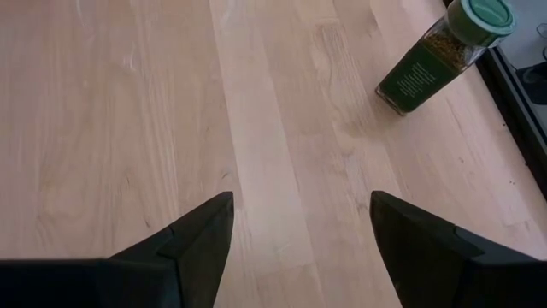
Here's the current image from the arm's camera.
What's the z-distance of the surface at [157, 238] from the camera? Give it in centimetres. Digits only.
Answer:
6.8
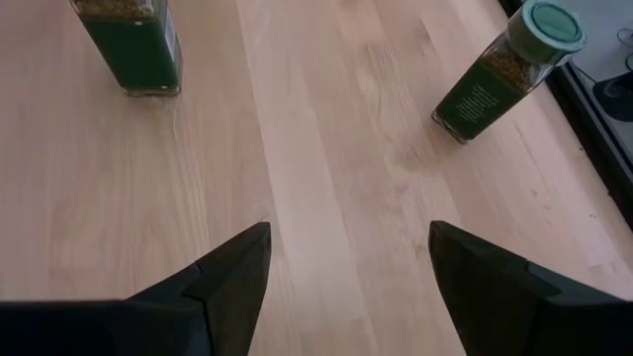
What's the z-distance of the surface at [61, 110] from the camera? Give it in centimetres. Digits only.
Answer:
22.9
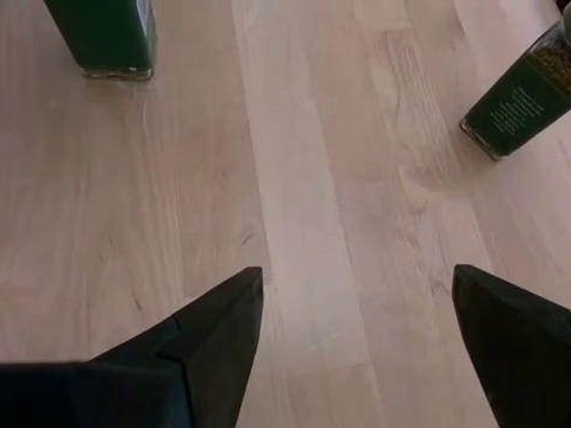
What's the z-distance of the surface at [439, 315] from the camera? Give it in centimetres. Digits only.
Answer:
22.1
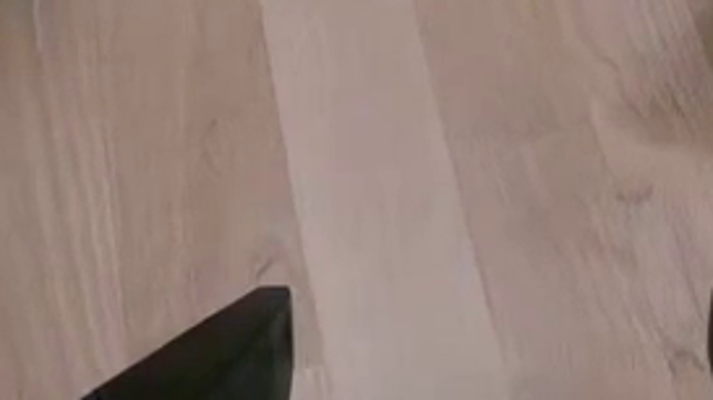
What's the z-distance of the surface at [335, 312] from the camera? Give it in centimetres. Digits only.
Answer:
22.4
